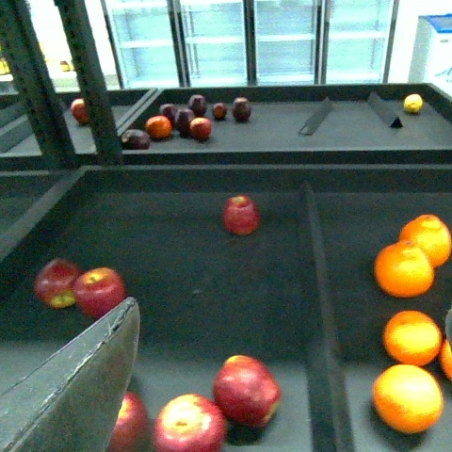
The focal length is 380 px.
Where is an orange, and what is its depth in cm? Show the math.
Pixel: (403, 268)
Edges: (376, 282), (429, 259)
Size in the image = sqrt((429 - 376)^2 + (282 - 259)^2) = 58 px
Actual size: about 9.4 cm
Distance = focal length * actual size / size in the image = 380 * 9.4 / 58 = 61.6 cm
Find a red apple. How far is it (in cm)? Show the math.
Pixel: (244, 388)
Edges: (215, 379), (278, 402)
Size in the image = sqrt((278 - 215)^2 + (402 - 379)^2) = 67 px
Actual size: about 8.0 cm
Distance = focal length * actual size / size in the image = 380 * 8.0 / 67 = 45.4 cm
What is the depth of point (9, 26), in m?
0.79
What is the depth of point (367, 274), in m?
0.69
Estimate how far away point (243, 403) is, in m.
0.43
